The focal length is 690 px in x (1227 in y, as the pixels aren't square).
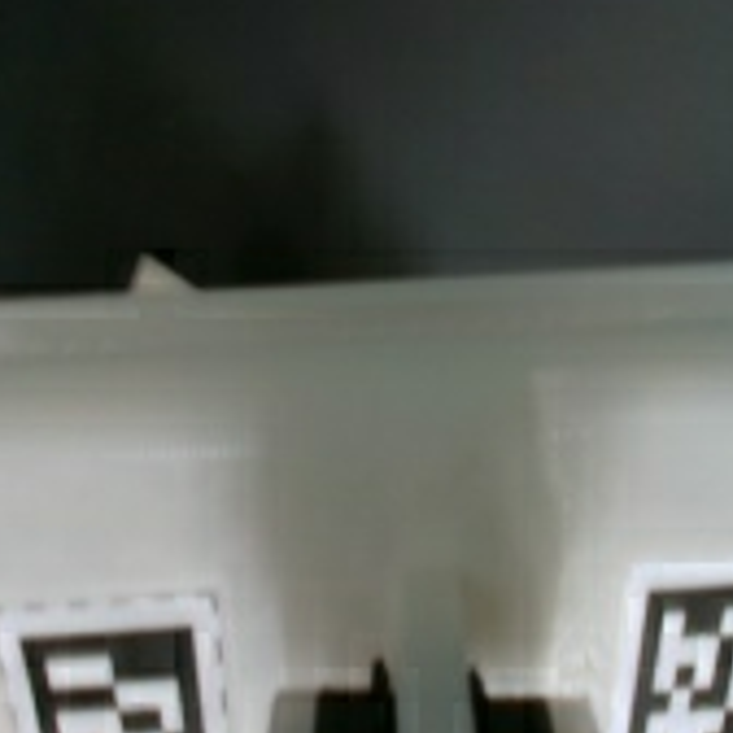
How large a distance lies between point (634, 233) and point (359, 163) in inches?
3.95

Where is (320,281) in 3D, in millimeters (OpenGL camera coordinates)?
(-17, 18, -255)

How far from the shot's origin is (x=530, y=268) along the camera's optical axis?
9.92 inches

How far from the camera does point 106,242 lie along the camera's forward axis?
25.0 cm

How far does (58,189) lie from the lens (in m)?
0.244

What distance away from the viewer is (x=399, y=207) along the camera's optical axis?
9.63 inches

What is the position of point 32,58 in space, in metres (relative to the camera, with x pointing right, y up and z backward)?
(-0.108, 0.056, -0.229)

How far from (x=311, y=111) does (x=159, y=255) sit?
6.4 cm

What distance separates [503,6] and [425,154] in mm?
38

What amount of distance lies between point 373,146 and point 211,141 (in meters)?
0.055

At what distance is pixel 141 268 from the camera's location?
0.831 ft

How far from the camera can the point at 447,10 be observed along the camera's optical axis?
0.727 feet

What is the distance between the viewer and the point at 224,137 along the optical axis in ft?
0.777

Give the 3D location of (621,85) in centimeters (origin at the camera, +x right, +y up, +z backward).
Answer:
(8.5, 5.3, -22.8)

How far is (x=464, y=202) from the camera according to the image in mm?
244

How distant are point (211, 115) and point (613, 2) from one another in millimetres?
133

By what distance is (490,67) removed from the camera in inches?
8.95
